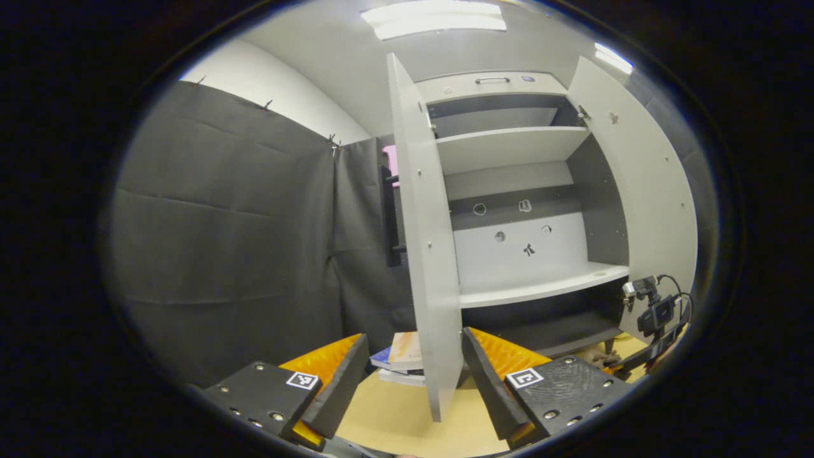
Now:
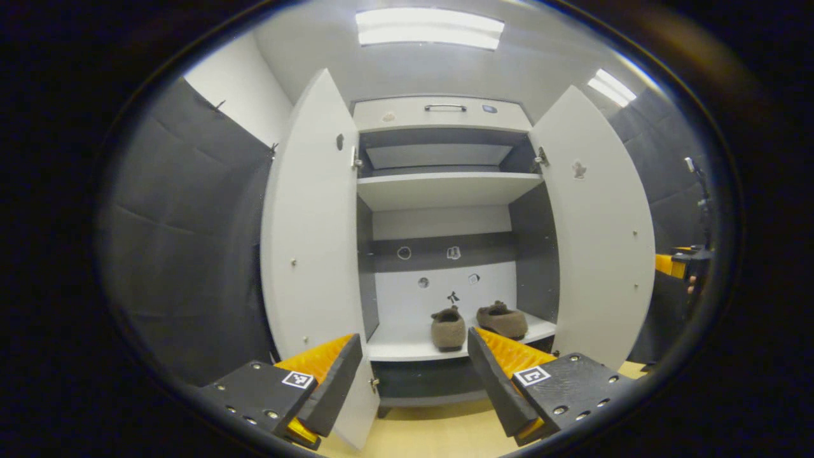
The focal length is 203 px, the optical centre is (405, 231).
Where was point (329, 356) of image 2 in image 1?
on the gripper
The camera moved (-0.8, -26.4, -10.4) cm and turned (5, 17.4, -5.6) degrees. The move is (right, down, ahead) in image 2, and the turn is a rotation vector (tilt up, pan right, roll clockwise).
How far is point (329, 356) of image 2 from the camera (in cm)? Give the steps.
In image 1: it moves with the camera, so can't triangulate
Estimated depth: about 9.9 cm
